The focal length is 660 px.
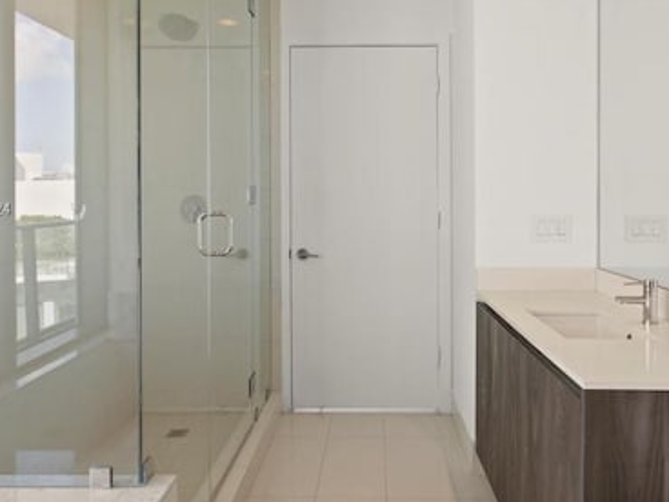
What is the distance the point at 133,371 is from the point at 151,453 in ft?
0.73

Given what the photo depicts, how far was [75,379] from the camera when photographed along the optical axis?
5.72 ft

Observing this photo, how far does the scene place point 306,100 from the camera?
3.90 metres

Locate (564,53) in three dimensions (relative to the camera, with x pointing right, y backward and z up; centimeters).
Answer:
(103, -285, 88)

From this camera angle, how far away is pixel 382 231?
155 inches

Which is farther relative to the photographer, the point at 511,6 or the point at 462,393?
the point at 462,393

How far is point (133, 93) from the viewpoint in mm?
1714

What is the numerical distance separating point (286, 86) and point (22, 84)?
2.37 meters

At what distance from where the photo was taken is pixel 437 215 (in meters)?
3.89

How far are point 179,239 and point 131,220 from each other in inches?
17.0

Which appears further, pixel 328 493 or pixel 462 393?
pixel 462 393

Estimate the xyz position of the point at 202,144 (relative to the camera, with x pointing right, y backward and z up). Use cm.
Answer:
(-48, -241, 39)

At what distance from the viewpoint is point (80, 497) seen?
1.63m

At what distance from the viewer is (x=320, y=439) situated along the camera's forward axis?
358 cm

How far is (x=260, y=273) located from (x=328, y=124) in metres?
0.99

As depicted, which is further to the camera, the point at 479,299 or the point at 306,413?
the point at 306,413

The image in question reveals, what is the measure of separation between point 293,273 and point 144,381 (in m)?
2.16

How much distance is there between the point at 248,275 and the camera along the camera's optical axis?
332 cm

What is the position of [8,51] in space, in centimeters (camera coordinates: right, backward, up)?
(-80, -163, 49)

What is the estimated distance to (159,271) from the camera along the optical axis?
197 cm

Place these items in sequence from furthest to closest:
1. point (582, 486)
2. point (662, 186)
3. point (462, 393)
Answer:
point (462, 393)
point (662, 186)
point (582, 486)

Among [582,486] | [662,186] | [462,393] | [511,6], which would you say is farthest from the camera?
[462,393]

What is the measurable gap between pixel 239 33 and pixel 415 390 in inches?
88.9
